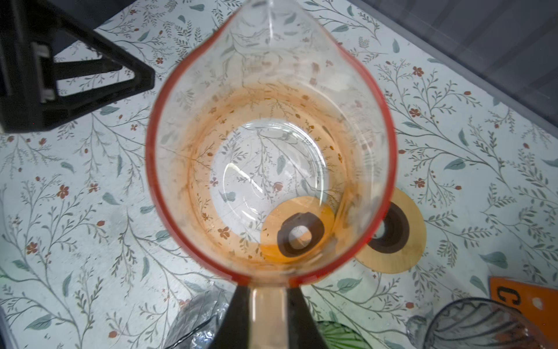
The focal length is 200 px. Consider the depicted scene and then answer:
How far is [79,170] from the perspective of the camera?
0.996ft

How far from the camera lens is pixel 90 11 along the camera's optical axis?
39.6 cm

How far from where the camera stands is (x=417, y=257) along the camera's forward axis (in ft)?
0.74

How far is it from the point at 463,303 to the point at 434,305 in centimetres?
9.0

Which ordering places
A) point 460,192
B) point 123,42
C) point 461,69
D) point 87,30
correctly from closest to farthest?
point 87,30 < point 460,192 < point 461,69 < point 123,42

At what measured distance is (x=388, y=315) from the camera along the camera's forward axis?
0.23 m

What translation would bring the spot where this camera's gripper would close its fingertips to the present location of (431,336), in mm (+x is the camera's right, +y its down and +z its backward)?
(137, 80, -69)

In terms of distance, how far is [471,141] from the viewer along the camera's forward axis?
0.29m

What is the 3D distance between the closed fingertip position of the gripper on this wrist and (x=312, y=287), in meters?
0.18

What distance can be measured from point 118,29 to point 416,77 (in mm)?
556

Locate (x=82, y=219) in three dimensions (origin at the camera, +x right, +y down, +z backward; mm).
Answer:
(-269, 67, -282)

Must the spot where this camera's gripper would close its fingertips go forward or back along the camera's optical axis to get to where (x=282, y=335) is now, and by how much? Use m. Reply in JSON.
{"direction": "back", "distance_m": 0.029}

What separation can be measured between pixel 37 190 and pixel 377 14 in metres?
0.65

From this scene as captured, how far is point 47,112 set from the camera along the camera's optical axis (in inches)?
4.35

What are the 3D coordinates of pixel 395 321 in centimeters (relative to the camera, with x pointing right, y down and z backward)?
(15.1, 16.9, -23.3)

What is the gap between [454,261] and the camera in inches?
9.76

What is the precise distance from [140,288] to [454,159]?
1.526 ft

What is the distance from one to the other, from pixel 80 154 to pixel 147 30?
248 millimetres

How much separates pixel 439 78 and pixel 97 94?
0.45 meters

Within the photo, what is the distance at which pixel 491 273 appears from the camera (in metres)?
0.24

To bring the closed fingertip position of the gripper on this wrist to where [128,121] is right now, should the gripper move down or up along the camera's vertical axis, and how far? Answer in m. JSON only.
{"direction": "up", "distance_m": 0.126}

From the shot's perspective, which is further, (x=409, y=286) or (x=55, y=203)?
(x=55, y=203)

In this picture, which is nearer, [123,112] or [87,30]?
[87,30]

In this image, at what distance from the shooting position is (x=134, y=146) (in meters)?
0.31

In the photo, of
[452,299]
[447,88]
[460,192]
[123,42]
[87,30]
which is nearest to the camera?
[87,30]

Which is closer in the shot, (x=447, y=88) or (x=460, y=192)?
(x=460, y=192)

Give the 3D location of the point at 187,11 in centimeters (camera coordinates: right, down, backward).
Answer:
(-16.1, -29.4, -38.7)
